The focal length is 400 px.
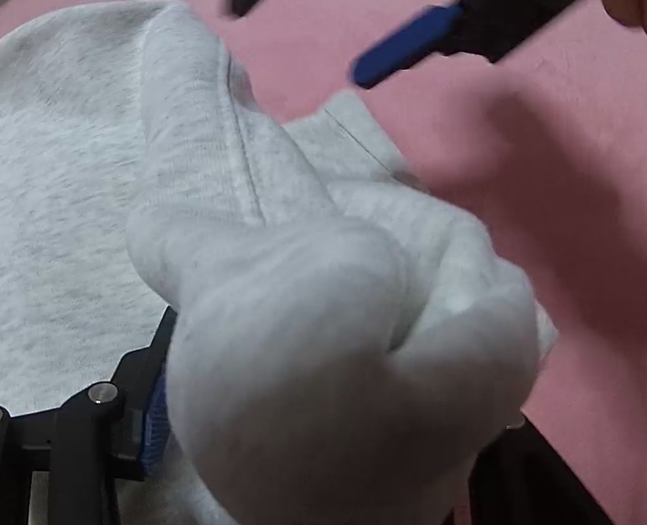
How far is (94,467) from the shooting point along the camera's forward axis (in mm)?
56

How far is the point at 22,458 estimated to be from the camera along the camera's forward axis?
6.0cm

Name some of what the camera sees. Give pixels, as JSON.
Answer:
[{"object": "light grey sweatshirt", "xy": [86, 215]}, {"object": "pink bed", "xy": [622, 203]}]

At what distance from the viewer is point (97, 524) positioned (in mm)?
45

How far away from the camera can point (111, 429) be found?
0.231 feet

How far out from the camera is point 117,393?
2.99 inches

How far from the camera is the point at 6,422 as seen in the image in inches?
2.40

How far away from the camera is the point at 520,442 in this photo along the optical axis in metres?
0.071

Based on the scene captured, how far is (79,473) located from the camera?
0.175ft
